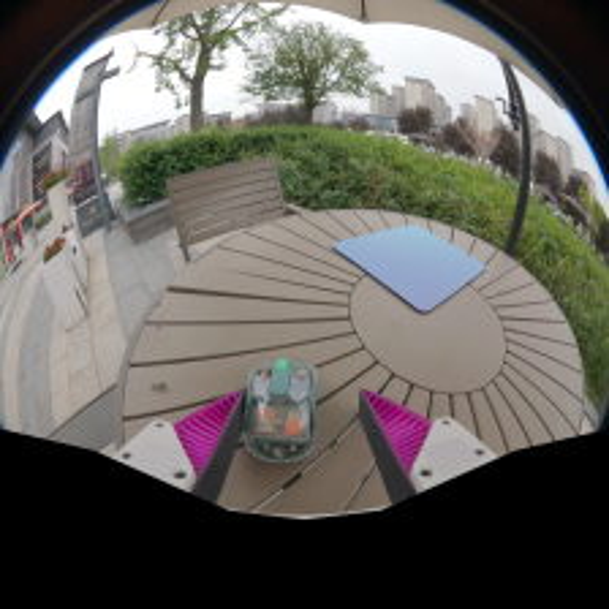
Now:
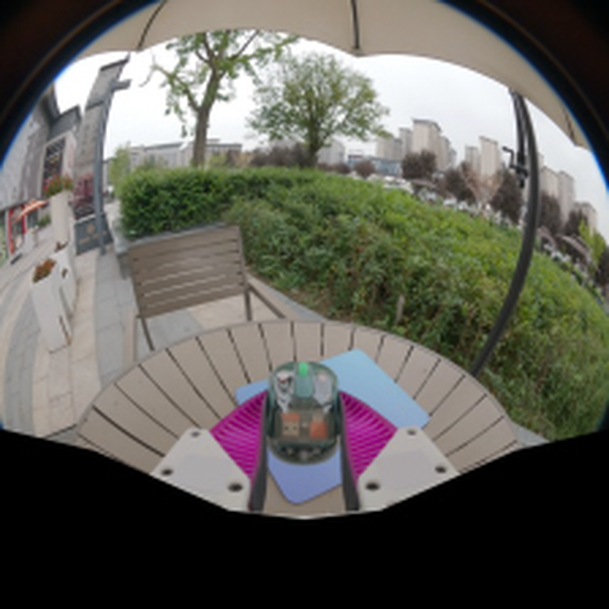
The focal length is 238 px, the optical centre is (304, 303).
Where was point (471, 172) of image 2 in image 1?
[468, 127]
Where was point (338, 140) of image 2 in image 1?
[332, 98]
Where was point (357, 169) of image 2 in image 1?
[352, 126]
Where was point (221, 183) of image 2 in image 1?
[225, 143]
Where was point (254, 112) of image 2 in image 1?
[246, 77]
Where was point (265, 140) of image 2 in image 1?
[260, 102]
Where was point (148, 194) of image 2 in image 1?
[153, 161]
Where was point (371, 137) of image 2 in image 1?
[366, 93]
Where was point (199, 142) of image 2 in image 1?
[196, 110]
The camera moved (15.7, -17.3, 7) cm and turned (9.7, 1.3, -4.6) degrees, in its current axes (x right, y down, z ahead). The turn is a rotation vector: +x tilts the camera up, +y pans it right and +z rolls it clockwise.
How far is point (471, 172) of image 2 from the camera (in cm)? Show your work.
In image 1: (468, 127)
Lens distortion: too large to triangulate
Estimated depth: about 336.3 cm
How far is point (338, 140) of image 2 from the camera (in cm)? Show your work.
In image 1: (332, 98)
Lens distortion: too large to triangulate
Estimated depth: about 464.9 cm
